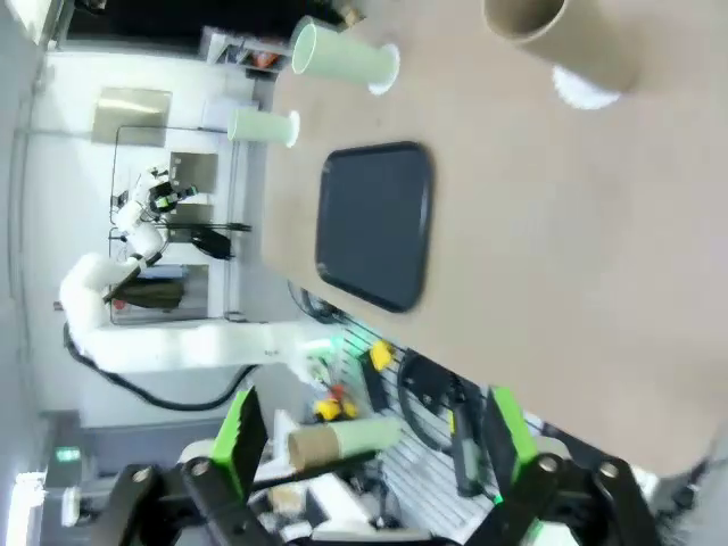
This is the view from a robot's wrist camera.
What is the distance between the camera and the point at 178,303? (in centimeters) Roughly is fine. 391 cm
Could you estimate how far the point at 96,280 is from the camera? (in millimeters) 929 mm
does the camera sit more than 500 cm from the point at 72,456 no
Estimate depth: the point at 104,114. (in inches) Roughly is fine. 128 in
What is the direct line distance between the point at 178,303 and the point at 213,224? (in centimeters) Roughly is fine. 90 cm
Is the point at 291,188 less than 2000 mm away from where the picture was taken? yes
